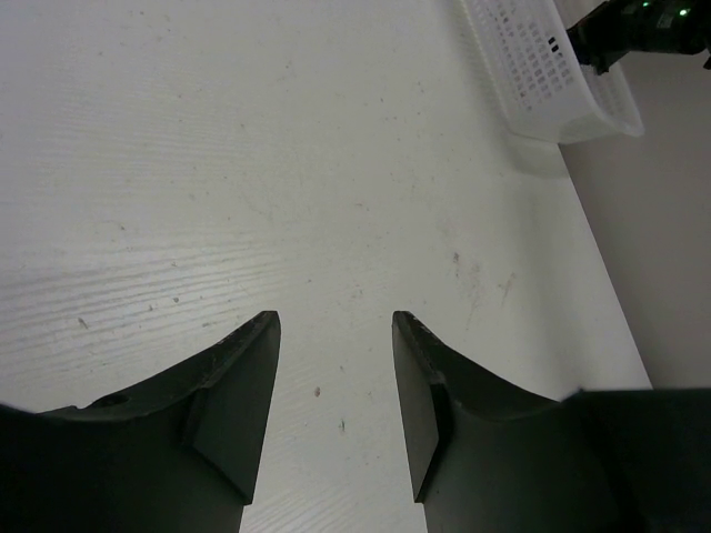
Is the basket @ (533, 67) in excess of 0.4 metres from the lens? Yes.
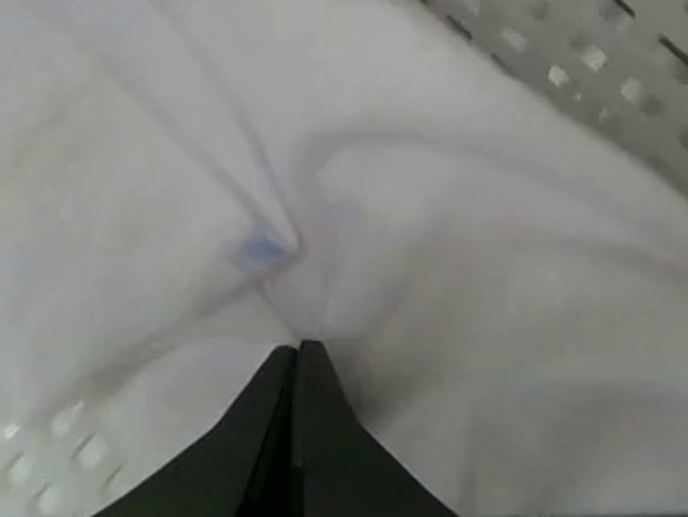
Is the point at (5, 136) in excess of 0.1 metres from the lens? Yes.
